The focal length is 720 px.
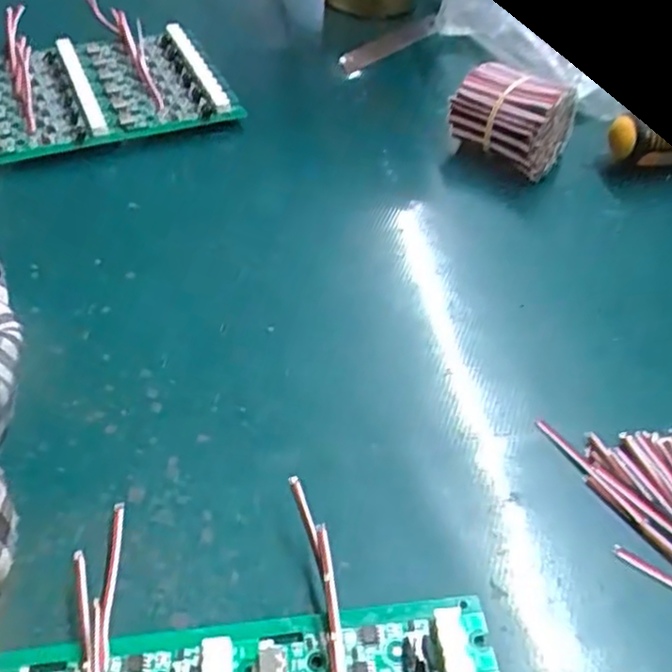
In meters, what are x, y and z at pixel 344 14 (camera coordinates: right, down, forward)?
(0.006, -0.207, 0.463)

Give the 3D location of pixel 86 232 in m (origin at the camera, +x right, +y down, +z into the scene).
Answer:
(-0.111, -0.046, 0.320)

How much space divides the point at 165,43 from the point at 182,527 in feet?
0.967

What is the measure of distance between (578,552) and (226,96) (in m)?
0.268

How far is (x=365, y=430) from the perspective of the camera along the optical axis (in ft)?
0.800

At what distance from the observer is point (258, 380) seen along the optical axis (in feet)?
0.854

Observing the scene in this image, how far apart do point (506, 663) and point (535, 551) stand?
0.036m

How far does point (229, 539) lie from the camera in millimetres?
221

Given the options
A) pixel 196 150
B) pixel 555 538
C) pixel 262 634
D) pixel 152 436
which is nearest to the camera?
pixel 262 634

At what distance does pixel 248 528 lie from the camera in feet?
0.733

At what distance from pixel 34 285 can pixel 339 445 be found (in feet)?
0.476

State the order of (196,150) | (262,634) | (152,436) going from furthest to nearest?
(196,150) → (152,436) → (262,634)

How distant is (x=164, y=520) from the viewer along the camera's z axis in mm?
225

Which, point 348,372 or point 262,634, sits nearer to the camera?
point 262,634

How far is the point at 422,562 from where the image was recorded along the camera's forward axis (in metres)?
0.216

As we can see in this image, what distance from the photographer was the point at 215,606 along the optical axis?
0.677ft

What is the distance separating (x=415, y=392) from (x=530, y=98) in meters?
0.163

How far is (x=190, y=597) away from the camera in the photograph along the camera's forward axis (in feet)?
0.685

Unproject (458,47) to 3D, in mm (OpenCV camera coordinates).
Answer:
(75, -176, 438)

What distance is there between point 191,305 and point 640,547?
18.5 centimetres

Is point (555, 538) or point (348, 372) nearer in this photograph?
point (555, 538)

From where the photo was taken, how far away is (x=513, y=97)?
329 millimetres
